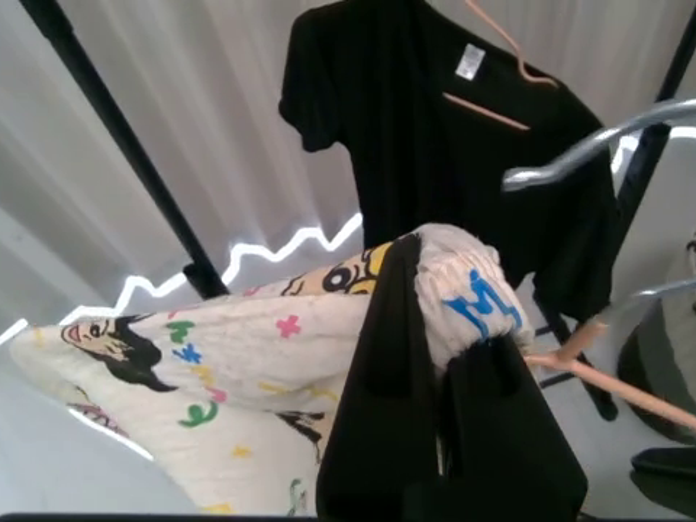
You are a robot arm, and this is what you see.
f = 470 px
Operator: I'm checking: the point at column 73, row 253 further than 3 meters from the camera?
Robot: no
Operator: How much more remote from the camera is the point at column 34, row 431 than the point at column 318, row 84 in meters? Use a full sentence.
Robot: The point at column 34, row 431 is farther from the camera than the point at column 318, row 84 by 0.71 meters.
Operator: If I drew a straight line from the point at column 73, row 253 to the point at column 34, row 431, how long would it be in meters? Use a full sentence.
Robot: The 3D distance between the point at column 73, row 253 and the point at column 34, row 431 comes to 0.50 meters.
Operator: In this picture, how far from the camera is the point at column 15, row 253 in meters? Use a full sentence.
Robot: Seen from the camera, the point at column 15, row 253 lies at a depth of 1.32 meters.
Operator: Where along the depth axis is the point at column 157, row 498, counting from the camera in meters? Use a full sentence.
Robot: The distance between the camera and the point at column 157, row 498 comes out to 1.22 meters.
